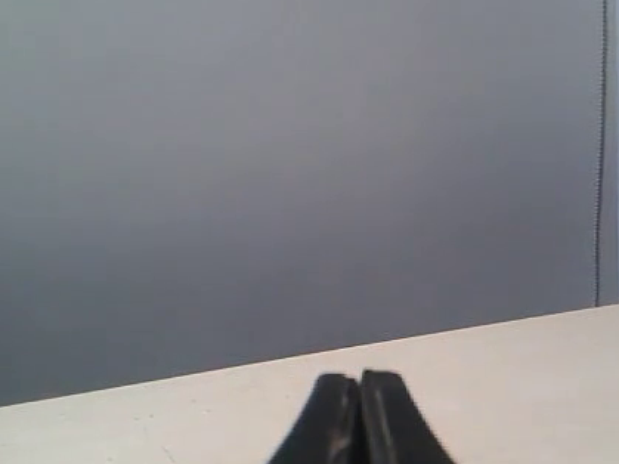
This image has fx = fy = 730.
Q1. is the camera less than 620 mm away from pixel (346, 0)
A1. no

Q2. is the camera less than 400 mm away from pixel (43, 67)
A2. no

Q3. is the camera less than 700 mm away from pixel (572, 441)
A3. yes

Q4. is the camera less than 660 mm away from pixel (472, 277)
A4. no

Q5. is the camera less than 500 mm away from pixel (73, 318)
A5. no

